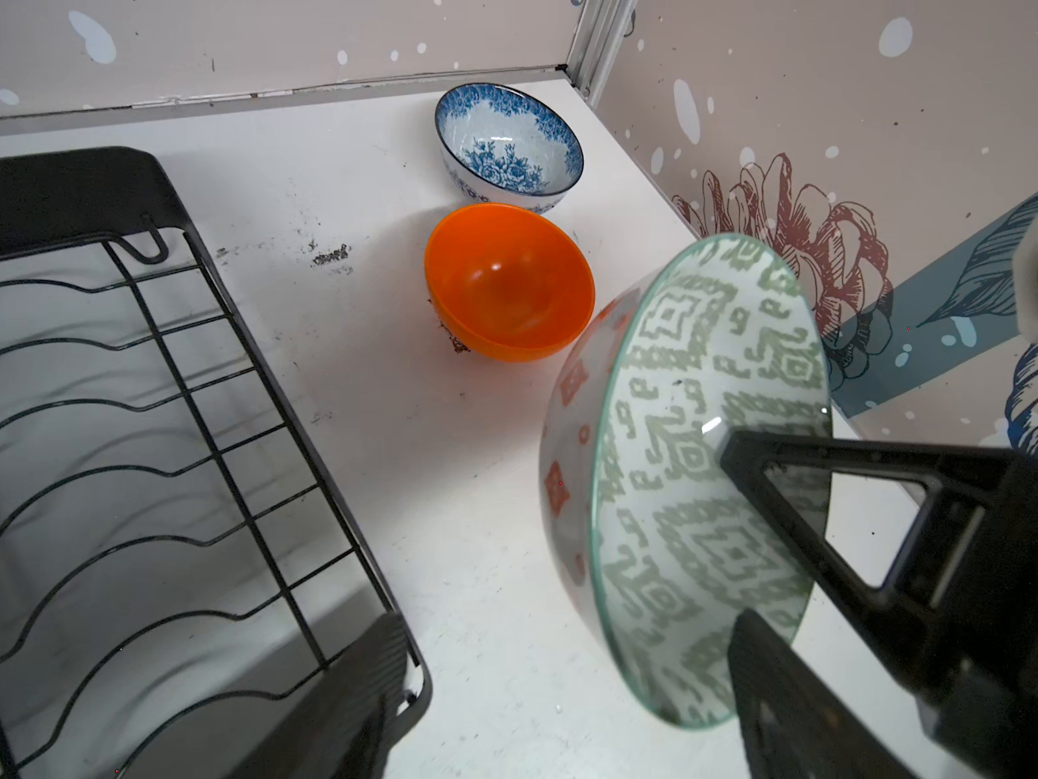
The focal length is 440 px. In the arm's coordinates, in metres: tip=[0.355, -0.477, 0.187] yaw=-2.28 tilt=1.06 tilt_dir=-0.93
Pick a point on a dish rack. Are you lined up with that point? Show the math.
Dish rack: pixel (163, 577)
Going straight down, the gripper lands at: (450, 650)
Error right in the picture ≈ -0.135 m
Error up in the picture ≈ 0.027 m
Picture right, in the arm's axes = (cos(yaw), sin(yaw)) = (cos(-2.28), sin(-2.28)) = (-0.651, -0.759)
Picture up, in the arm's axes = (-sin(yaw), cos(yaw)) = (0.759, -0.651)
Move = error right · picture right + error up · picture up = -0.135 · (-0.651, -0.759) + 0.027 · (0.759, -0.651) = (0.108, 0.085) m
Target = tip + move = (0.355, -0.477) + (0.108, 0.085) = (0.463, -0.392) m
Length of the move = √(0.108² + 0.085²) = 0.137 m
Lined up (within 0.02 m)? 0.137 ≥ 0.02, so no
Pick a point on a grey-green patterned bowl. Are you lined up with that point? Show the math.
Grey-green patterned bowl: pixel (699, 355)
Going straight down, the gripper lands at: (450, 650)
Error right in the picture ≈ 0.057 m
Error up in the picture ≈ 0.086 m
Picture right, in the arm's axes = (cos(yaw), sin(yaw)) = (cos(-2.28), sin(-2.28)) = (-0.651, -0.759)
Picture up, in the arm's axes = (-sin(yaw), cos(yaw)) = (0.759, -0.651)
Move = error right · picture right + error up · picture up = 0.057 · (-0.651, -0.759) + 0.086 · (0.759, -0.651) = (0.028, -0.099) m
Target = tip + move = (0.355, -0.477) + (0.028, -0.099) = (0.383, -0.576) m
Length of the move = √(0.028² + (-0.099)²) = 0.103 m
Lined up (within 0.02 m)? 0.103 ≥ 0.02, so no
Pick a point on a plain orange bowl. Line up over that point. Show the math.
Plain orange bowl: pixel (509, 277)
Going straight down, the gripper lands at: (450, 650)
Error right in the picture ≈ 0.009 m
Error up in the picture ≈ 0.224 m
Picture right, in the arm's axes = (cos(yaw), sin(yaw)) = (cos(-2.28), sin(-2.28)) = (-0.651, -0.759)
Picture up, in the arm's axes = (-sin(yaw), cos(yaw)) = (0.759, -0.651)
Move = error right · picture right + error up · picture up = 0.009 · (-0.651, -0.759) + 0.224 · (0.759, -0.651) = (0.164, -0.153) m
Target = tip + move = (0.355, -0.477) + (0.164, -0.153) = (0.519, -0.630) m
Length of the move = √(0.164² + (-0.153)²) = 0.224 m
Already lined up (within 0.02 m)? 0.224 ≥ 0.02, so no
